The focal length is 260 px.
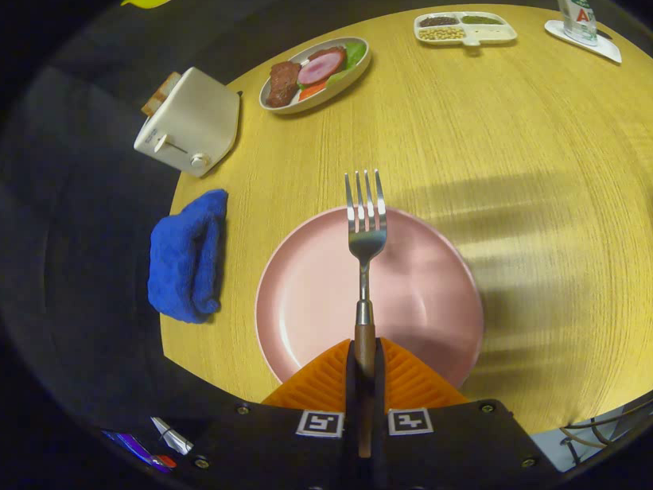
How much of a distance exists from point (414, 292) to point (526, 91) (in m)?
0.268

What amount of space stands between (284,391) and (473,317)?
0.126 meters

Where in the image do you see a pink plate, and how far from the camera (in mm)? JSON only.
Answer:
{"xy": [426, 295], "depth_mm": 175}

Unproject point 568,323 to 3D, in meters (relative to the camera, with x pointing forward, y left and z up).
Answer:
(0.115, -0.165, -0.066)

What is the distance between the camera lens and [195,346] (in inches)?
13.18

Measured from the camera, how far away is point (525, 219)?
0.500 feet

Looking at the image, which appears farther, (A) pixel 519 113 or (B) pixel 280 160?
(B) pixel 280 160

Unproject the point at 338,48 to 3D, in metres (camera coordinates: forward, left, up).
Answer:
(0.298, -0.001, 0.356)

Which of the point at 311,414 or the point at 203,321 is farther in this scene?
the point at 203,321

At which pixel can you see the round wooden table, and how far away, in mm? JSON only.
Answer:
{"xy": [528, 142], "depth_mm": 159}

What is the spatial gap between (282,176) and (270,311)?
0.179 m

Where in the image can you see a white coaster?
(606, 48)

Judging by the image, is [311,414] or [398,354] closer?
[311,414]

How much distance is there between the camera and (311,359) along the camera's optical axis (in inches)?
8.49

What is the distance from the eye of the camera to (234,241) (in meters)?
0.323

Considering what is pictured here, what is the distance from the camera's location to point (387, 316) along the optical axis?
0.625 ft

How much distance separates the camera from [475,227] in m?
0.173

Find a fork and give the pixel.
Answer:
(364,223)

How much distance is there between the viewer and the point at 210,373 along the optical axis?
30.5cm

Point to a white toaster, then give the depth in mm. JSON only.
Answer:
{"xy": [191, 124], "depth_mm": 313}

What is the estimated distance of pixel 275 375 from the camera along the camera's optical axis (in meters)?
0.201

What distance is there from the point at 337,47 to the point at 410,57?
0.419 feet

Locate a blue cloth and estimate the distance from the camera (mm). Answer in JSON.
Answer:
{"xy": [185, 259], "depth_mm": 289}
